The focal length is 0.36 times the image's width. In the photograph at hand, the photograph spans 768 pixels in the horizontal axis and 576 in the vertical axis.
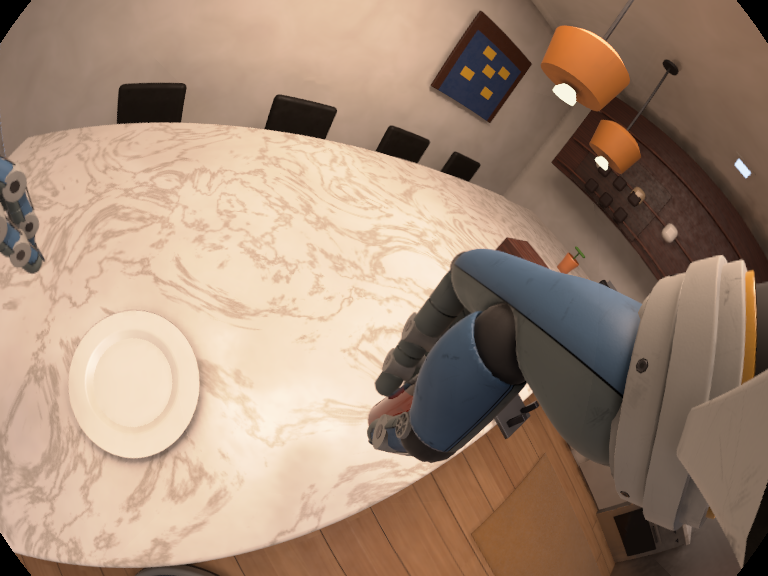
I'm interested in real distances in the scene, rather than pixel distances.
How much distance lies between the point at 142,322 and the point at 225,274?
21.2 cm

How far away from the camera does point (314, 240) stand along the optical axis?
721mm

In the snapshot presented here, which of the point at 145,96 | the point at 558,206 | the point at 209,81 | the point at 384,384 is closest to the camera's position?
the point at 384,384

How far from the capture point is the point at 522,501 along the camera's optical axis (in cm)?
133.4

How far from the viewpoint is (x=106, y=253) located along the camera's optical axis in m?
0.38

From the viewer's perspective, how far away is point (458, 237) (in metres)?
1.17

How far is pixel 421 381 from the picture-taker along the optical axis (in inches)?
5.15

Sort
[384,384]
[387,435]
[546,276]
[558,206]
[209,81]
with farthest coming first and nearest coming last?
1. [558,206]
2. [209,81]
3. [384,384]
4. [387,435]
5. [546,276]

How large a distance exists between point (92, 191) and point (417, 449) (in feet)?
3.16

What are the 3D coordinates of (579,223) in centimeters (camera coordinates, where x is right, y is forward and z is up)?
(230.6, 260.4, 76.1)

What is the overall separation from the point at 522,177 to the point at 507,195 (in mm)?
339

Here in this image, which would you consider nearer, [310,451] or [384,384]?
[384,384]

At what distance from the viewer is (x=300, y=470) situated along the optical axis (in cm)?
35.6

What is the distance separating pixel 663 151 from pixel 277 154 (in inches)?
119.73

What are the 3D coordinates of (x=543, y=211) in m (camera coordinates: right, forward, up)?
(2.013, 2.968, 0.965)

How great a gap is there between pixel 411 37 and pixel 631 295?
10.571 feet

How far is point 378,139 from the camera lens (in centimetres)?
202.4

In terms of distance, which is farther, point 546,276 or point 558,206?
point 558,206

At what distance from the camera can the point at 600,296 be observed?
0.241ft

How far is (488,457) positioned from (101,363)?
1.99 meters

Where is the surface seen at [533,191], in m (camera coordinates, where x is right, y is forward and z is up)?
(1.936, 3.040, 1.250)

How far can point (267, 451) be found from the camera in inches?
13.89

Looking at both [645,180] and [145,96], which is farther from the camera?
[645,180]
